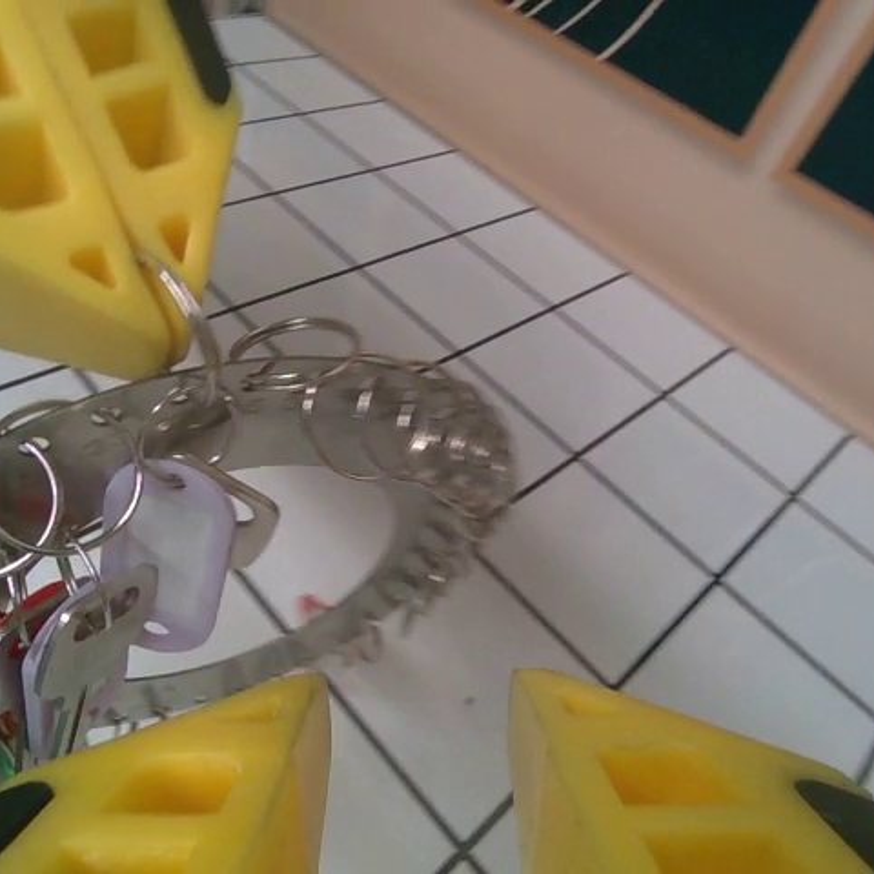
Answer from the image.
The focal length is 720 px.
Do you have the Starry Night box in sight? No.
